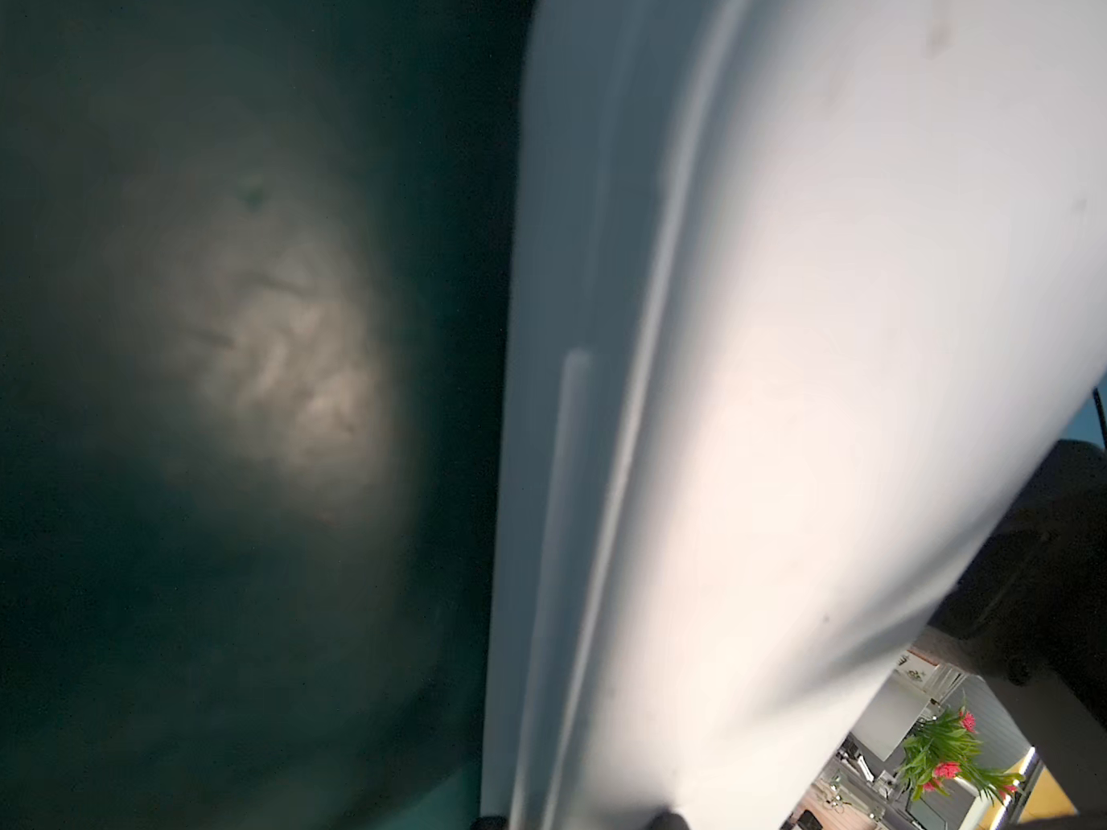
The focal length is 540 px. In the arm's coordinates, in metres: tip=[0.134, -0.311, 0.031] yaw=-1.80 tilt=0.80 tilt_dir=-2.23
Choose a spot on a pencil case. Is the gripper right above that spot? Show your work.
Pencil case: pixel (828, 411)
Spot straight below the gripper: (591, 799)
Error right in the picture ≈ 0.025 m
Error up in the picture ≈ 0.070 m
Picture right, in the arm's axes = (cos(yaw), sin(yaw)) = (cos(-1.80), sin(-1.80)) = (-0.227, -0.974)
Picture up, in the arm's axes = (-sin(yaw), cos(yaw)) = (0.974, -0.227)
Move = error right × picture right + error up × picture up = 0.025 × (-0.227, -0.974) + 0.070 × (0.974, -0.227) = (0.063, -0.040) m
New position = tip + move = (0.134, -0.311) + (0.063, -0.040) = (0.197, -0.351) m
Distance to move = √(0.063² + (-0.040)²) = 0.075 m
Lined up (within 0.02 m)? 0.075 ≥ 0.02, so no
